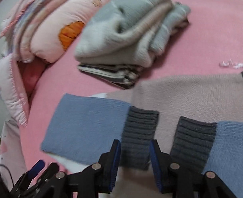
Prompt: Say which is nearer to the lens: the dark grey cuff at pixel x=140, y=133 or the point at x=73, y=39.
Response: The dark grey cuff at pixel x=140, y=133, I think.

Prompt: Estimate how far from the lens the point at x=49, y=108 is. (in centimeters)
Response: 32.6 centimeters from the camera.

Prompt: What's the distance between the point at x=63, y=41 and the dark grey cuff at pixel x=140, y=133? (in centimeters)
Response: They're about 58.3 centimeters apart.

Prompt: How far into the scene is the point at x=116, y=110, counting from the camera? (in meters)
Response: Around 0.171 meters.

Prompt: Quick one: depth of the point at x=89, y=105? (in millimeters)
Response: Roughly 200 millimeters from the viewpoint.

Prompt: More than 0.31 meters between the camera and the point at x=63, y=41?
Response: Yep

